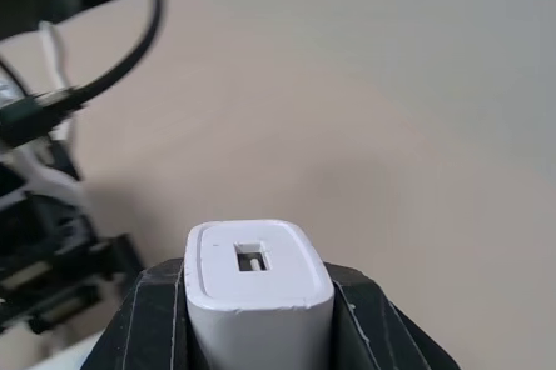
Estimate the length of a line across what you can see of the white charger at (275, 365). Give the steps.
True size ≈ 1.8 cm
Endpoints: (207, 365), (327, 365)
Size in the image = 327 - 207 = 120 px
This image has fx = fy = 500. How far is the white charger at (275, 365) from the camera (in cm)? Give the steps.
Depth = focal length * true size / size in the image = 500 * 1.8 / 120 = 7.5 cm
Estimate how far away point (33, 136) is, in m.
0.18
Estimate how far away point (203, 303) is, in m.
0.07
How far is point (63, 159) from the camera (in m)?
0.24
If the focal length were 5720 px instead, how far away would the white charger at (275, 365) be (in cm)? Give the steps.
Depth = focal length * true size / size in the image = 5720 * 1.8 / 120 = 85.8 cm
